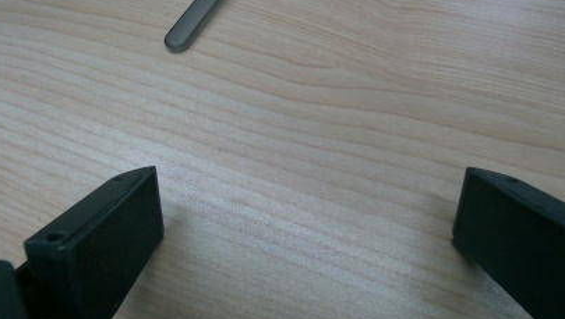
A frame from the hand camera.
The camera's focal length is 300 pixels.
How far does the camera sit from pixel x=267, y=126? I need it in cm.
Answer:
Close to 11.7 centimetres.
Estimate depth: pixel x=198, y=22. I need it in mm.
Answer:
I'd estimate 133 millimetres.
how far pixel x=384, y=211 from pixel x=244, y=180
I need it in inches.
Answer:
Just about 1.9 inches.
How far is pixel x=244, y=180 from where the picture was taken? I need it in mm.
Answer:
About 108 millimetres.
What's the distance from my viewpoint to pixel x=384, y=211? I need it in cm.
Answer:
Approximately 10.3 centimetres.
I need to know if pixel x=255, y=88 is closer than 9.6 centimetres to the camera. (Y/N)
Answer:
N.
